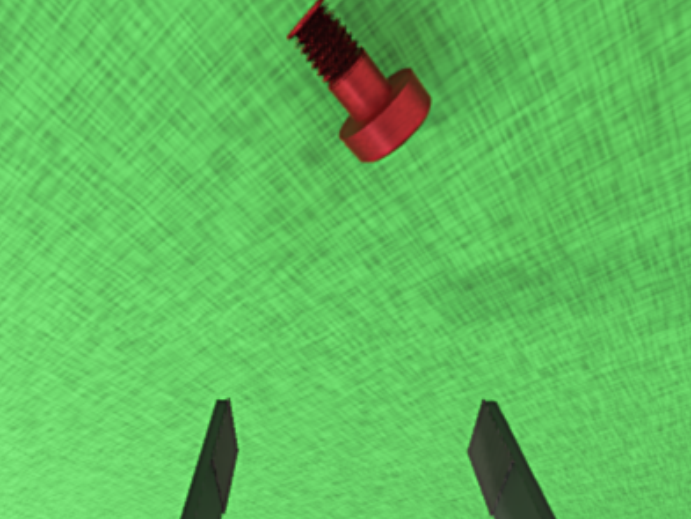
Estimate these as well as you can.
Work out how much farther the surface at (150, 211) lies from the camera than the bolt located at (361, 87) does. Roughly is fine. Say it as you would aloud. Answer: Three centimetres.
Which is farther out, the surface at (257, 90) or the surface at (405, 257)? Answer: The surface at (405, 257).
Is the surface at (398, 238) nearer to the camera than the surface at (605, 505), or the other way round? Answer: The surface at (398, 238).
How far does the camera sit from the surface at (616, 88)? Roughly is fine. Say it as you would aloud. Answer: Eleven centimetres.
